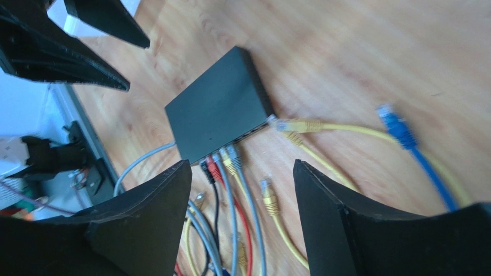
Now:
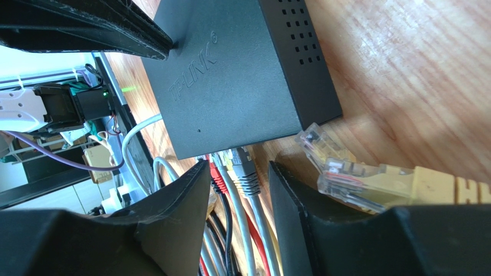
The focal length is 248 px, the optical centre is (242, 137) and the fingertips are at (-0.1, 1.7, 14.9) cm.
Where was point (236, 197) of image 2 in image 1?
[227, 178]
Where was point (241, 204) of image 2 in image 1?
[229, 181]
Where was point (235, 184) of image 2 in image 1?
[227, 168]
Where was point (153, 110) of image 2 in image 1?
[147, 150]
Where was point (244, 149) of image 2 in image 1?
[235, 144]
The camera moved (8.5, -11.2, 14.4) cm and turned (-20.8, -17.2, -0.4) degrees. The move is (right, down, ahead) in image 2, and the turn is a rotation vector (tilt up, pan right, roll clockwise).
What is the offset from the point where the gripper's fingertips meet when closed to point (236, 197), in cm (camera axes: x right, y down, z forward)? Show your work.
Match in image 1: (227, 178)
Lens distortion: small
With the camera's turn undone = (227, 178) rotated by (20.8, 17.2, 0.4) degrees = (304, 86)
Disparity in y = 86 - 197 = -111 px
Pixels from centre = 86 - 137 = -51 px
Depth = (focal length × move down - pixels from centre × move ahead) / disparity = (248 × (-11.2) - (-51) × 14.4) / (-111) = (-2777.6 - (-734.4)) / (-111) = -2043.2 / (-111) = 18.4 cm
Right of the camera = (x - centre x) × depth / focal length = (236 - 242) × 18.4 / 248 = -0.4 cm
Down from the camera = (y - centre y) × depth / focal length = (197 - 137) × 18.4 / 248 = 4.5 cm
Offset = (right, down, depth) - fingertips = (-0.4, 4.5, 18.4) - (-0.1, 1.7, 14.9) = (-0.3, 2.8, 3.5) cm
If I closed now, would that point be between the fingertips? no
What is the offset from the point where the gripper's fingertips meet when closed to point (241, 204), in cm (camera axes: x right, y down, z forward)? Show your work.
Match in image 1: (229, 181)
Lens distortion: small
With the camera's turn undone = (229, 181) rotated by (20.8, 17.2, 0.4) degrees = (306, 89)
Disparity in y = 89 - 204 = -115 px
Pixels from centre = 89 - 137 = -48 px
Depth = (focal length × move down - pixels from centre × move ahead) / disparity = (248 × (-11.2) - (-48) × 14.4) / (-115) = (-2777.6 - (-691.2)) / (-115) = -2086.4 / (-115) = 18.1 cm
Right of the camera = (x - centre x) × depth / focal length = (241 - 242) × 18.1 / 248 = -0.1 cm
Down from the camera = (y - centre y) × depth / focal length = (204 - 137) × 18.1 / 248 = 4.9 cm
Offset = (right, down, depth) - fingertips = (-0.1, 4.9, 18.1) - (-0.1, 1.7, 14.9) = (0.0, 3.2, 3.2) cm
If I closed now, would that point be between the fingertips? no
